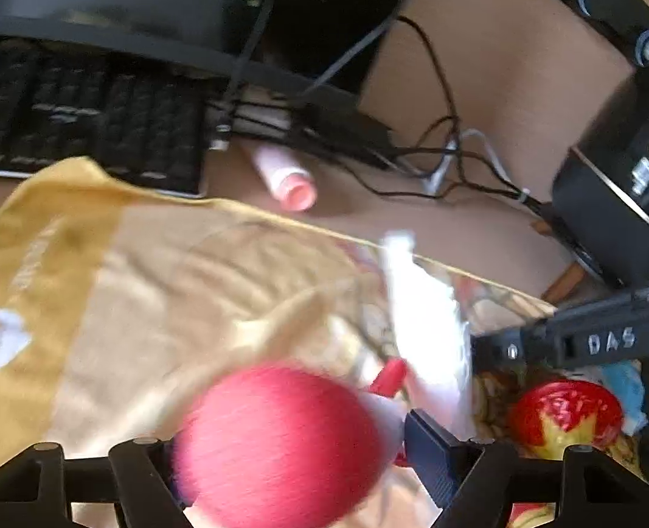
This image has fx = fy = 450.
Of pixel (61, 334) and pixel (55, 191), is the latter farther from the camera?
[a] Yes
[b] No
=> [a]
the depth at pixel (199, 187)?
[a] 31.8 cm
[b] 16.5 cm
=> [a]
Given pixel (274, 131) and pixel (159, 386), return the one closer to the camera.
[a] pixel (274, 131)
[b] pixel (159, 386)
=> [b]
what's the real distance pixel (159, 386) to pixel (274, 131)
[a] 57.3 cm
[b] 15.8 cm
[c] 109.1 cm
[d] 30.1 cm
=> [d]
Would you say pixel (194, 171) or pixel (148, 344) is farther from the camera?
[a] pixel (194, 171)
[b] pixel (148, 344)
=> [a]
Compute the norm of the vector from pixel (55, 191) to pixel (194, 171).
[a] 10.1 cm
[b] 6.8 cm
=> [a]
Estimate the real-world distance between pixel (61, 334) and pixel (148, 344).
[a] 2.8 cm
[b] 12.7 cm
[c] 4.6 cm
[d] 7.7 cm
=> [c]
